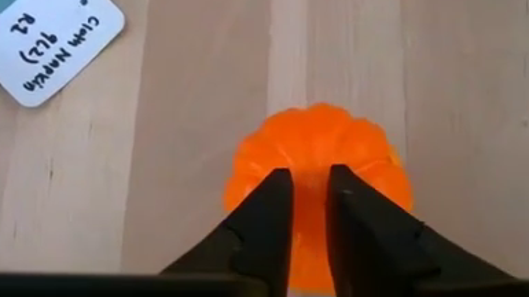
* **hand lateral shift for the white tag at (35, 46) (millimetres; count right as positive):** -96
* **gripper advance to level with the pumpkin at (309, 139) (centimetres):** 1.2
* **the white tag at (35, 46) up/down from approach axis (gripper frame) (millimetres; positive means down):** -22
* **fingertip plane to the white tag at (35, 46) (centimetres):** 6.3
